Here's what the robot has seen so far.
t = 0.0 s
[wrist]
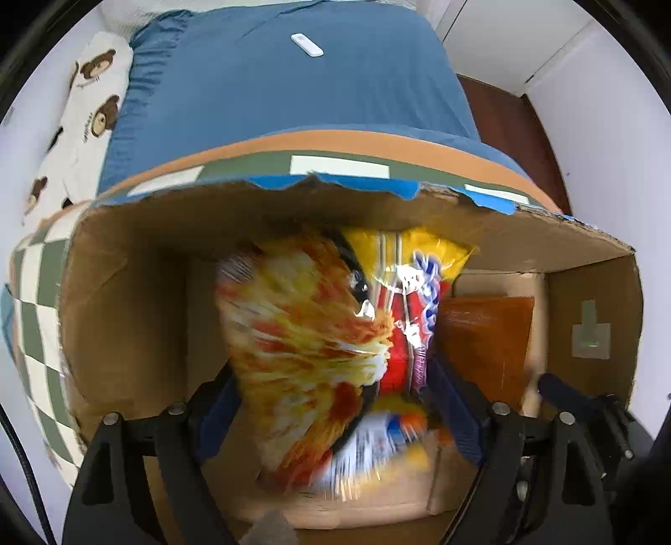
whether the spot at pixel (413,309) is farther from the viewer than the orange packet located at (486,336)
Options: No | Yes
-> No
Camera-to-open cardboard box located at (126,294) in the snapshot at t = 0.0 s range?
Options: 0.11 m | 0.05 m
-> 0.11 m
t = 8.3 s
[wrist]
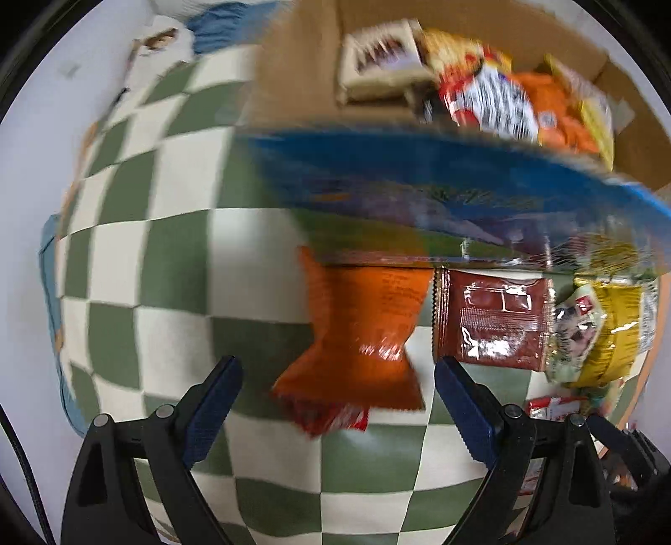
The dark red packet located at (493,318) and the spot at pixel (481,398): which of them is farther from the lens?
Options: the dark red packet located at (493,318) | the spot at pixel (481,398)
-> the dark red packet located at (493,318)
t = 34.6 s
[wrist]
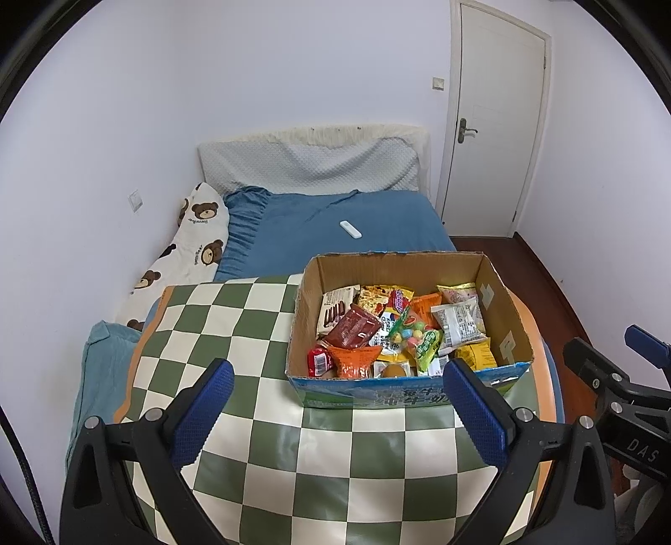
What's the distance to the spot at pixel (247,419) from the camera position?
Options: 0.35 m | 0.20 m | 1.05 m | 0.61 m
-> 0.35 m
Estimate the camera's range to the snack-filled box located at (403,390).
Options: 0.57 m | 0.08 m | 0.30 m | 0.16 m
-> 0.30 m
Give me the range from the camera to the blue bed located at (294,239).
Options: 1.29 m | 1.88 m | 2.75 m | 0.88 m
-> 1.29 m
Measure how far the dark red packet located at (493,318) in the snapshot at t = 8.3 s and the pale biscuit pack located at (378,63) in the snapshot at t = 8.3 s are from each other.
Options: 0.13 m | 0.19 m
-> 0.19 m
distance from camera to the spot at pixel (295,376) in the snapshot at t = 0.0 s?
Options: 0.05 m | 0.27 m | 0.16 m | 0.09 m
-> 0.09 m
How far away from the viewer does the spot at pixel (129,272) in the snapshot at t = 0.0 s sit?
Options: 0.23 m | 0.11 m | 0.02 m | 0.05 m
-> 0.11 m
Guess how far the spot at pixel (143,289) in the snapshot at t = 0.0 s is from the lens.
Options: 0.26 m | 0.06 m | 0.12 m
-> 0.12 m
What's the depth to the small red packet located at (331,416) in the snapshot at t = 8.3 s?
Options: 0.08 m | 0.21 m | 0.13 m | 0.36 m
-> 0.13 m
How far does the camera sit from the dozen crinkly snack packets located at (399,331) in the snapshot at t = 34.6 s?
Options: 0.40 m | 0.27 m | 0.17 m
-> 0.40 m
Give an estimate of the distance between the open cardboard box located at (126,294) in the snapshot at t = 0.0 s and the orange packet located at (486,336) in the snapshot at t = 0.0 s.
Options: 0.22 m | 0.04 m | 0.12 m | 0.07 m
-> 0.22 m
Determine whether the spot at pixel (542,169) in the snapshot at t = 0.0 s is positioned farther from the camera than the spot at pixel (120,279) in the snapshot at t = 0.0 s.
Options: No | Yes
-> Yes
